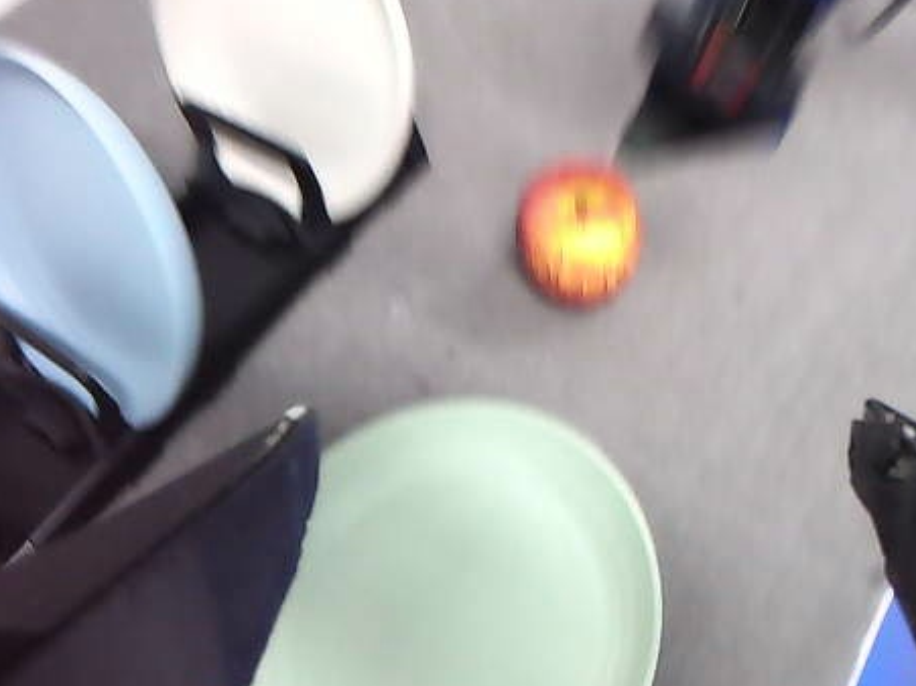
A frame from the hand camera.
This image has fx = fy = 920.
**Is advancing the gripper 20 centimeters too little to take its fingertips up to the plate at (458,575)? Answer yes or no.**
Yes

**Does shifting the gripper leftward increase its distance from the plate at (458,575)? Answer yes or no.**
No

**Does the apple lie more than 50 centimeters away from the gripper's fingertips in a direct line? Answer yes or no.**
No

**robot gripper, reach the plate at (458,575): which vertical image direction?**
Down

